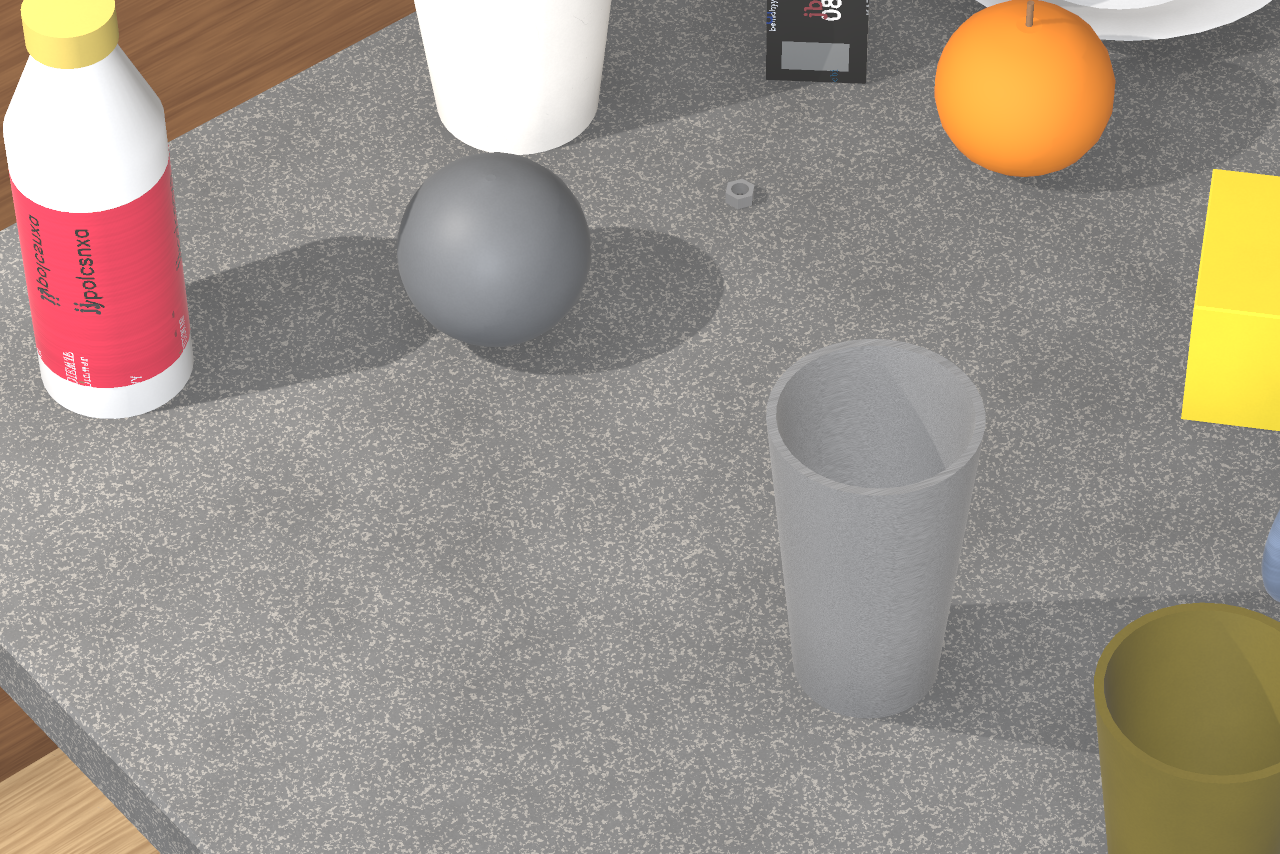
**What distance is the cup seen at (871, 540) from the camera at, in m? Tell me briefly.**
It's 1.30 m away.

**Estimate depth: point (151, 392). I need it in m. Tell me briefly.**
I'd estimate 1.46 m.

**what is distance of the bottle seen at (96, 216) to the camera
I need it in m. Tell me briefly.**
It's 1.40 m away.

